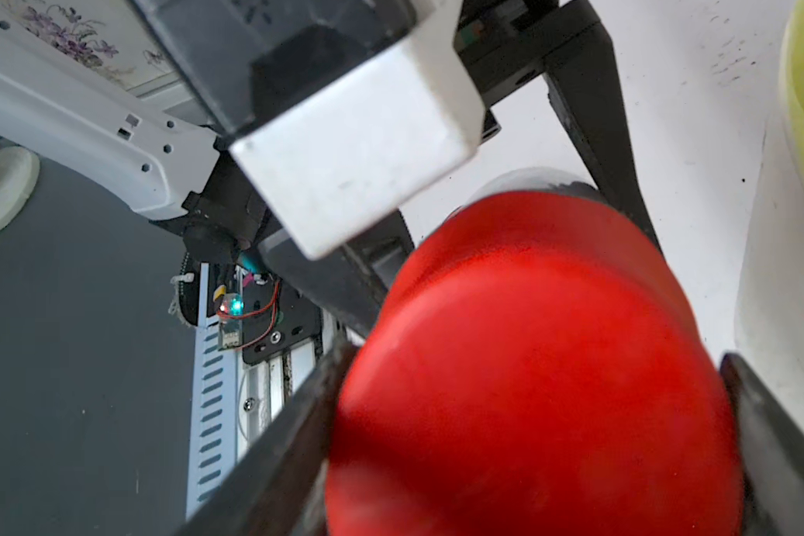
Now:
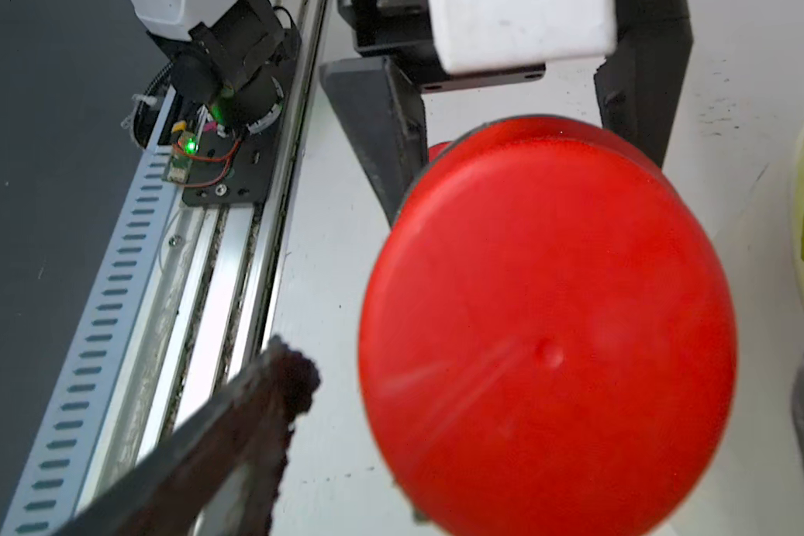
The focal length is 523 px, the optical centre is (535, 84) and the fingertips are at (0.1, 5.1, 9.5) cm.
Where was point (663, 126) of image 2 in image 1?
[620, 144]
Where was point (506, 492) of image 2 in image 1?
out of view
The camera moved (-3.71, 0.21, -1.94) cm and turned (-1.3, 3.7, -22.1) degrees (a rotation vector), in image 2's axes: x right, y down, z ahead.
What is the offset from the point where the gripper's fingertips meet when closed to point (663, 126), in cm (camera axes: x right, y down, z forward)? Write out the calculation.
Match in image 1: (620, 144)
Lens distortion: small
Without the rotation = (620, 144) rotated by (1.3, -3.7, 22.1) degrees = (560, 153)
Parallax in x = 560 - 663 = -103 px
Pixels from centre = 560 - 535 = 25 px
Depth = (focal length · move right - pixels from centre · move ahead) / parallax = (523 · (-3.71) - 25 · (-1.94)) / (-103) = (-1940.33 - (-48.5)) / (-103) = -1891.83 / (-103) = 18.4 cm
Right of the camera = (x - centre x) · depth / focal length = (663 - 535) · 18.4 / 523 = 4.5 cm
Down from the camera = (y - centre y) · depth / focal length = (126 - 84) · 18.4 / 523 = 1.5 cm
Offset = (right, down, depth) - fingertips = (4.5, 1.5, 18.4) - (0.1, 5.1, 9.5) = (4.4, -3.6, 8.9) cm
Would the fingertips close on that exact spot? no
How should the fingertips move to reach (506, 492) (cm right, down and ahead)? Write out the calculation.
Match in image 1: out of view, so can't triangulate
Estimated depth ≈ 8.2 cm
Right of the camera ≈ -0.5 cm
Down from the camera ≈ 6.0 cm
Offset = (right, down, depth) - fingertips = (-0.5, 6.0, 8.2) - (0.1, 5.1, 9.5) = (-0.6, 0.9, -1.3) cm
Would the fingertips close on that exact spot? yes
